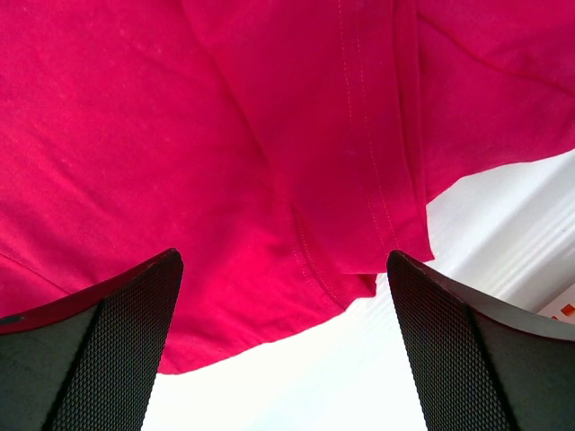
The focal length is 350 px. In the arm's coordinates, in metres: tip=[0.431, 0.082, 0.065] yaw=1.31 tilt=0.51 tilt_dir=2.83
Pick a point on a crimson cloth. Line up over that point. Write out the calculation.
Crimson cloth: at (276, 139)
Going straight down, the gripper lands at: (281, 219)
Offset right in the picture ≈ -0.002 m
Offset up in the picture ≈ 0.044 m
Picture right, in the arm's axes = (cos(yaw), sin(yaw)) = (cos(1.31), sin(1.31)) = (0.258, 0.966)
Picture up, in the arm's axes = (-sin(yaw), cos(yaw)) = (-0.966, 0.258)
Move = offset right · picture right + offset up · picture up = -0.002 · (0.258, 0.966) + 0.044 · (-0.966, 0.258) = (-0.043, 0.009) m
New position = tip + move = (0.431, 0.082) + (-0.043, 0.009) = (0.388, 0.091) m
Distance to move = √((-0.043)² + 0.009²) = 0.044 m
Lined up before moving (within 0.02 m)? 0.044 ≥ 0.02, so no
